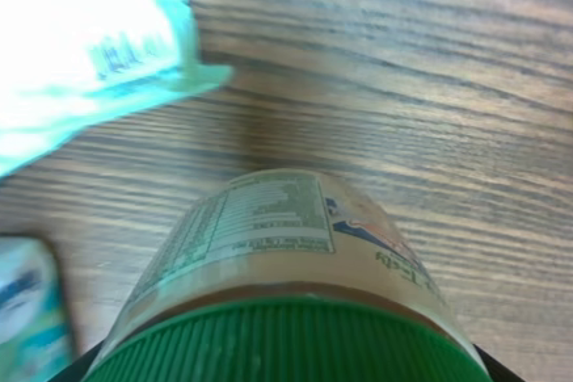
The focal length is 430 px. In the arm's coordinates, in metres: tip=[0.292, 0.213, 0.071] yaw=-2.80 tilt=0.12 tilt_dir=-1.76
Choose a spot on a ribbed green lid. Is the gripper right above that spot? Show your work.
Ribbed green lid: at (286, 366)
Going straight down, the gripper lands at: (288, 227)
Error right in the picture ≈ -0.004 m
Error up in the picture ≈ 0.027 m, ignoring height (the point only appears below the landing spot because of the viewpoint)
Picture right, in the arm's axes = (cos(yaw), sin(yaw)) = (cos(-2.80), sin(-2.80)) = (-0.942, -0.335)
Picture up, in the arm's axes = (-sin(yaw), cos(yaw)) = (0.335, -0.942)
Move = error right × picture right + error up × picture up = -0.004 × (-0.942, -0.335) + 0.027 × (0.335, -0.942) = (0.013, -0.024) m
New position = tip + move = (0.292, 0.213) + (0.013, -0.024) = (0.305, 0.189) m
Length of the move = √(0.013² + (-0.024)²) = 0.027 m
Lined up (within 0.02 m)? 0.027 ≥ 0.02, so no
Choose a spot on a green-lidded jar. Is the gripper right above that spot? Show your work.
Green-lidded jar: at (286, 335)
Going straight down, the gripper lands at: (288, 227)
Error right in the picture ≈ -0.004 m
Error up in the picture ≈ 0.028 m, ignoring height (the point only appears below the landing spot because of the viewpoint)
Picture right, in the arm's axes = (cos(yaw), sin(yaw)) = (cos(-2.80), sin(-2.80)) = (-0.942, -0.335)
Picture up, in the arm's axes = (-sin(yaw), cos(yaw)) = (0.335, -0.942)
Move = error right × picture right + error up × picture up = -0.004 × (-0.942, -0.335) + 0.028 × (0.335, -0.942) = (0.013, -0.025) m
New position = tip + move = (0.292, 0.213) + (0.013, -0.025) = (0.305, 0.188) m
Length of the move = √(0.013² + (-0.025)²) = 0.028 m
Lined up (within 0.02 m)? 0.028 ≥ 0.02, so no
